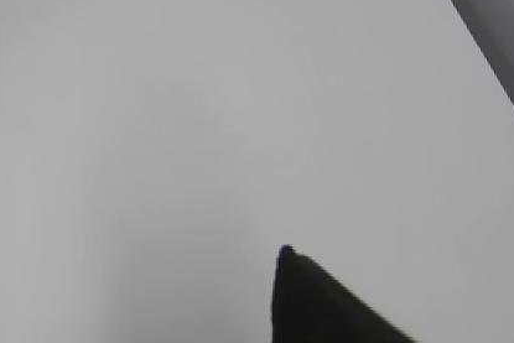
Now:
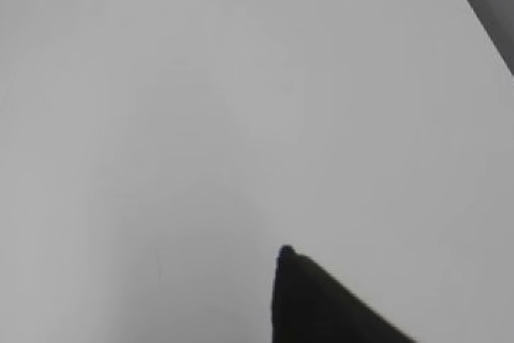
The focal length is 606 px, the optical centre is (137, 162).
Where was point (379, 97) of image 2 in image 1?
[367, 96]
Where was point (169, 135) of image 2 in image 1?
[158, 135]
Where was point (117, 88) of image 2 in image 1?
[106, 88]
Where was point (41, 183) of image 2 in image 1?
[31, 183]
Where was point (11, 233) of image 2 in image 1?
[1, 233]
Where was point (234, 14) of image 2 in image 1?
[223, 14]
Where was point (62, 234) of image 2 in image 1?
[52, 234]
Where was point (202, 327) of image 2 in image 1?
[192, 326]
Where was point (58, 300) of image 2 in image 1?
[49, 300]
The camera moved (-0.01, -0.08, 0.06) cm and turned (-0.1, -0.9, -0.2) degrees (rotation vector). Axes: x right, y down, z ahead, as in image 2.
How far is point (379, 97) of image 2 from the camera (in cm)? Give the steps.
Same point in image 1: (367, 96)
Lens distortion: small
Corrected for the turn = (367, 96) rotated by (0.1, 0.9, 0.2) degrees = (378, 95)
Disparity in y = 95 - 97 = -2 px, too small to triangulate
Estimated depth ≈ 42.8 cm
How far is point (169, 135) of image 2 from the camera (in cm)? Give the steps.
Same point in image 1: (158, 135)
Lens distortion: small
Corrected for the turn = (158, 135) rotated by (0.1, 0.9, 0.2) degrees = (168, 134)
Disparity in x = 168 - 169 = -1 px, too small to triangulate
Estimated depth ≈ 41.5 cm
